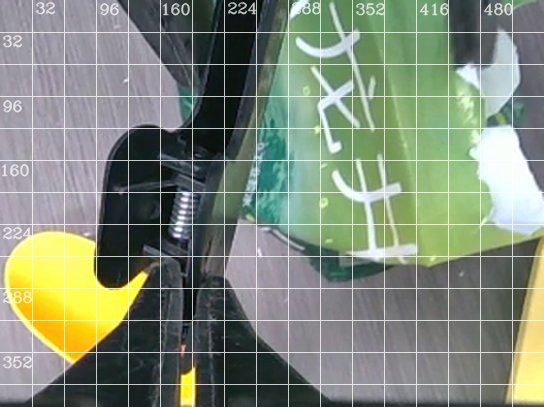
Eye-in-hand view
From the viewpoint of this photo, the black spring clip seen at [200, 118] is 0.141 m away.
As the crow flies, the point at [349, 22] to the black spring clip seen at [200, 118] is 0.092 m.
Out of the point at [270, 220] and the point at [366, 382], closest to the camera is the point at [270, 220].
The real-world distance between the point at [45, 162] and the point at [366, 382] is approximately 0.227 m.
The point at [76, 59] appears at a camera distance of 0.416 m.
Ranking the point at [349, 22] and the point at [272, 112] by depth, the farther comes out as the point at [272, 112].
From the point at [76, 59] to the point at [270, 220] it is 0.210 m.
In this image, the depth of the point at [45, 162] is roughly 0.411 m.
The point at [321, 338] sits 0.387 m from the camera.
